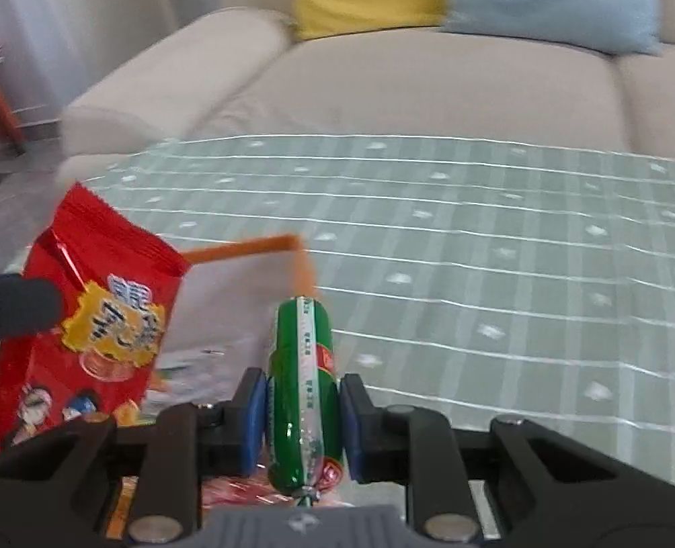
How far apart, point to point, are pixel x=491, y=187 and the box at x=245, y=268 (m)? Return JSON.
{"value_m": 0.316}
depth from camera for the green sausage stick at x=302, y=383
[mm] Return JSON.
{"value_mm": 133}
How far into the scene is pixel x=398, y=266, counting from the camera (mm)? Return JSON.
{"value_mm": 486}
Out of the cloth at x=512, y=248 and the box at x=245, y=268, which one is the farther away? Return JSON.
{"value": "cloth"}
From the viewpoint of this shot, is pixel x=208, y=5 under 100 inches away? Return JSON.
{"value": true}
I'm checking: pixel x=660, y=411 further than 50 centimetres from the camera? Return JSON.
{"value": false}
